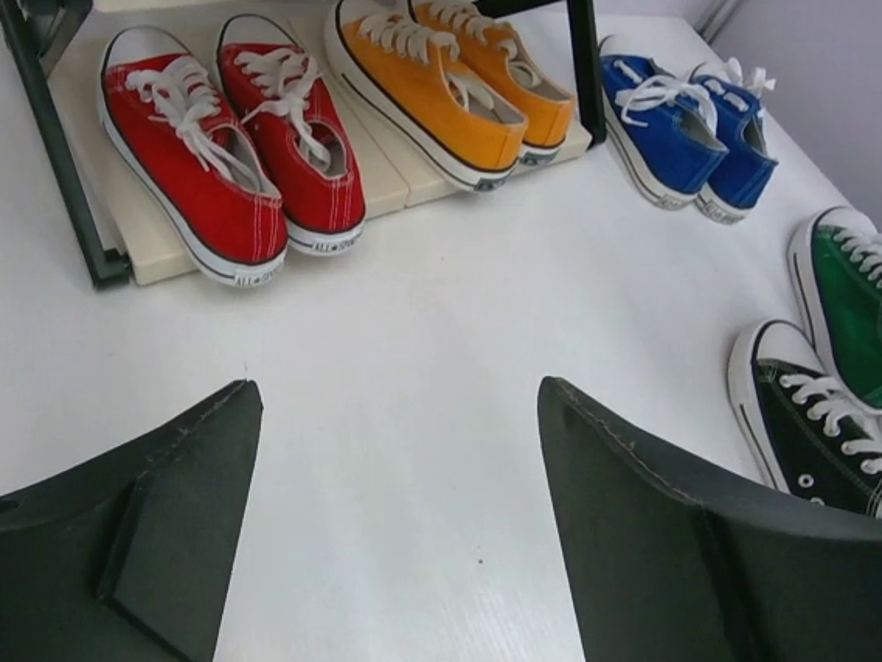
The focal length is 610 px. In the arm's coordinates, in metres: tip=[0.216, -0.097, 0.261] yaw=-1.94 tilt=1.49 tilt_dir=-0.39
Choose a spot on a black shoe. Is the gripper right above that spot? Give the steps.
Black shoe: at (814, 443)
Where the gripper would land: (294, 595)
Gap right in the picture ≈ 0.367 m
Gap up in the picture ≈ 0.112 m
Picture right, in the arm's axes = (cos(yaw), sin(yaw)) = (cos(-1.94), sin(-1.94)) = (-0.361, -0.933)
Picture up, in the arm's axes = (-sin(yaw), cos(yaw)) = (0.933, -0.361)
Move = gap right × picture right + gap up × picture up = 0.367 × (-0.361, -0.933) + 0.112 × (0.933, -0.361) = (-0.028, -0.383) m
Goal = tip + move = (0.216, -0.097) + (-0.028, -0.383) = (0.188, -0.480) m
Distance to move = √((-0.028)² + (-0.383)²) = 0.384 m
Lined up (within 0.02 m)? 0.384 ≥ 0.02, so no
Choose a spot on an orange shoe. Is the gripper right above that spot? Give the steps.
Orange shoe: at (404, 67)
Where the gripper would land: (294, 595)
Gap right in the picture ≈ 0.046 m
Gap up in the picture ≈ 0.406 m
Picture right, in the arm's axes = (cos(yaw), sin(yaw)) = (cos(-1.94), sin(-1.94)) = (-0.361, -0.933)
Picture up, in the arm's axes = (-sin(yaw), cos(yaw)) = (0.933, -0.361)
Move = gap right × picture right + gap up × picture up = 0.046 × (-0.361, -0.933) + 0.406 × (0.933, -0.361) = (0.362, -0.189) m
Goal = tip + move = (0.216, -0.097) + (0.362, -0.189) = (0.578, -0.286) m
Distance to move = √(0.362² + (-0.189)²) = 0.408 m
Lined up (within 0.02 m)? 0.408 ≥ 0.02, so no
